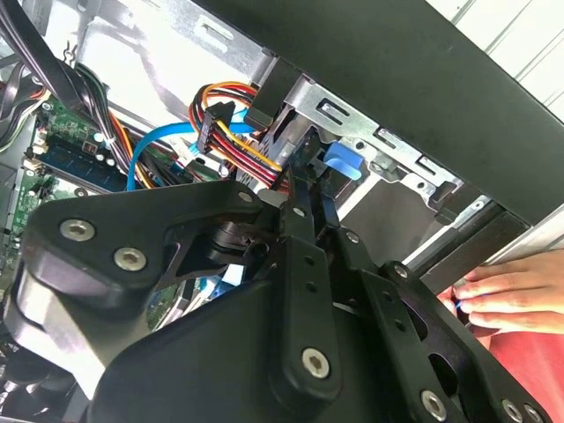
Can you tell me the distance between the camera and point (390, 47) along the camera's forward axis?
10.7 cm

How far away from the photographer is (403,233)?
0.198 metres

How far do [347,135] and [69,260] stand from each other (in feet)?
0.326

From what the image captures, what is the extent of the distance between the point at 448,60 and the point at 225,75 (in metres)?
0.207

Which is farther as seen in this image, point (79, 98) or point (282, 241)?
point (79, 98)

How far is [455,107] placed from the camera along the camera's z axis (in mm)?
119

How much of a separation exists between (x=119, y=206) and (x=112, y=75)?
0.800 ft

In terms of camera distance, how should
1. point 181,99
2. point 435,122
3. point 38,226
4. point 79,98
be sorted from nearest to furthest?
point 38,226 < point 435,122 < point 79,98 < point 181,99

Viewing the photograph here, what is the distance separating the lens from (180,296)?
0.321 m

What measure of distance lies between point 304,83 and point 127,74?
0.717 ft

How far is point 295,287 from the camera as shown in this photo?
80mm

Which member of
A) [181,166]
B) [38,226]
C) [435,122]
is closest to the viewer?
[38,226]

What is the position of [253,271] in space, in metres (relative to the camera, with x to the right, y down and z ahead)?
(-0.009, 0.021, 0.115)

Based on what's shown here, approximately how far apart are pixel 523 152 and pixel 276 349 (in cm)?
12.1

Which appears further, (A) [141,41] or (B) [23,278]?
(A) [141,41]

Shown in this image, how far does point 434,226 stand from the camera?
167 millimetres

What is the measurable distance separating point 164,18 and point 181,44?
0.180 m

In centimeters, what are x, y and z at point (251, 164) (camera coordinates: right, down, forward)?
(-1.3, -1.9, 15.3)

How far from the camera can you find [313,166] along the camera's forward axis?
0.158 m

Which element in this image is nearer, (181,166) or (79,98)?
(79,98)

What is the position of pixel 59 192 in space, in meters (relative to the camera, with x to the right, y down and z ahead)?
(-0.209, -0.015, 0.327)

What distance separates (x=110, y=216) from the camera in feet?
0.261

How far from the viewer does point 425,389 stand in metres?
0.070
